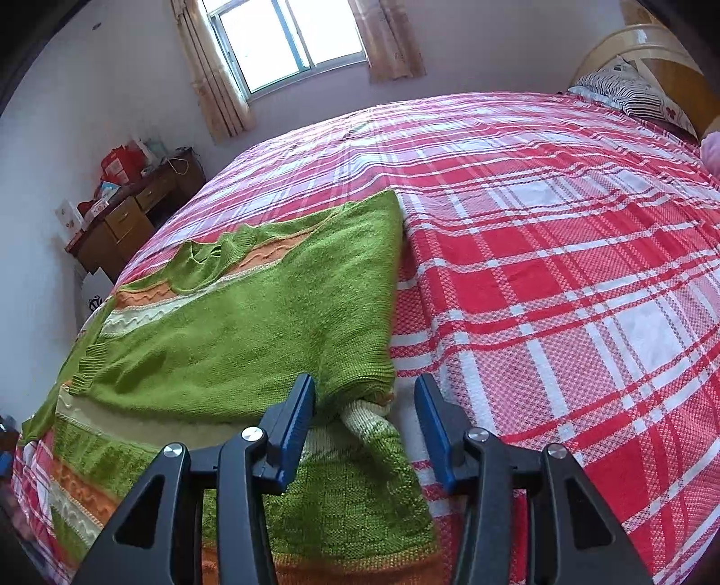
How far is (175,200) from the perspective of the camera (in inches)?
60.39

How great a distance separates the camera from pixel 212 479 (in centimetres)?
6.1

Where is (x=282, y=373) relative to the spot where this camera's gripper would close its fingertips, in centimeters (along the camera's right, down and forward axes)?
(-4.1, -0.4, 0.2)

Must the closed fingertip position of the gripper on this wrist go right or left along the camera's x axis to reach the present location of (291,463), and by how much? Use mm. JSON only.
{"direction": "left", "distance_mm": 23}

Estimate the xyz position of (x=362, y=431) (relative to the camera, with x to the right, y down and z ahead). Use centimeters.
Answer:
(0.0, 4.5, 9.4)

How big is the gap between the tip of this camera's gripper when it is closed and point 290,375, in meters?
0.04

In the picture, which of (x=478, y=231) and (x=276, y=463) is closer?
(x=276, y=463)

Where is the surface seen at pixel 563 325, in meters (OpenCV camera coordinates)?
(0.099, 0.008, 0.109)

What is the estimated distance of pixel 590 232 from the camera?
140 millimetres

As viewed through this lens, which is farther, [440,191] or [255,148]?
[255,148]

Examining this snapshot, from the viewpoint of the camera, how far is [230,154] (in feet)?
5.46

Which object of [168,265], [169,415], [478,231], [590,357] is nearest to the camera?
[590,357]

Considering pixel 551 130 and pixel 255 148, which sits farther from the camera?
pixel 255 148

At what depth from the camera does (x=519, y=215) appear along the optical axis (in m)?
0.17

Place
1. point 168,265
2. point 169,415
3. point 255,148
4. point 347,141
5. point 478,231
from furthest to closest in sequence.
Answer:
point 255,148, point 347,141, point 168,265, point 478,231, point 169,415

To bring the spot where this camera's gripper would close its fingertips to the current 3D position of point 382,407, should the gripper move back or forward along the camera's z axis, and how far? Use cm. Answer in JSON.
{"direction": "back", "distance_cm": 2.6}

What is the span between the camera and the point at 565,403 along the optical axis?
8.5 cm

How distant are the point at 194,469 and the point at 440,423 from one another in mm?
78

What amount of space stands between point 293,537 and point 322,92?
2.05 meters

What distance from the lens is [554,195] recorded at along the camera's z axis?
177 mm

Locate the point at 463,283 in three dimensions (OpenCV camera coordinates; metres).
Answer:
(0.056, -0.014, 0.144)

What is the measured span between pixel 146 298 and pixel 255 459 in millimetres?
300

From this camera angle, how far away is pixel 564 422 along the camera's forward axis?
0.08 meters

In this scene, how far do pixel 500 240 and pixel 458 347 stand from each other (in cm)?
9.0

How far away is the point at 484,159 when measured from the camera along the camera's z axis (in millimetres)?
252

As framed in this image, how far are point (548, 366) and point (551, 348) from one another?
10 mm

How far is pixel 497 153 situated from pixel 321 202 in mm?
214
